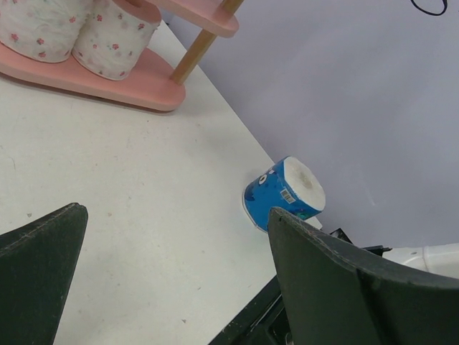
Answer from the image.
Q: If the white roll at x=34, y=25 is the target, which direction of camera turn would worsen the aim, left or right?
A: right
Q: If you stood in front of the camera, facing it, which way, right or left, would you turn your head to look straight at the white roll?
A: right
